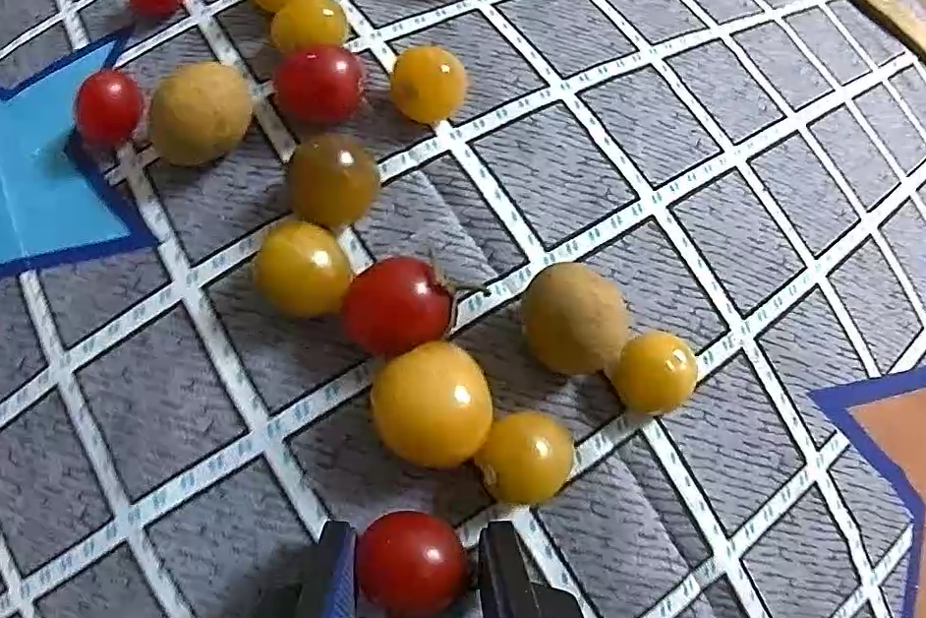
- Shifting the red cherry tomato seen at 410,557 which way, right or left in the camera view, would widen the horizontal gap between it and the dull yellow-green fruit seen at 573,313?
= left
- Split the photo with one vertical cut so the red fruit seen at 317,82 and the dull yellow-green fruit seen at 573,313 land in different parts: is the dull yellow-green fruit seen at 573,313 in the left or right part?
= right
- A curtain is lowered over the photo from its top edge. Which of the red cherry tomato seen at 410,557 or the red fruit seen at 317,82 gets covered first?
= the red fruit
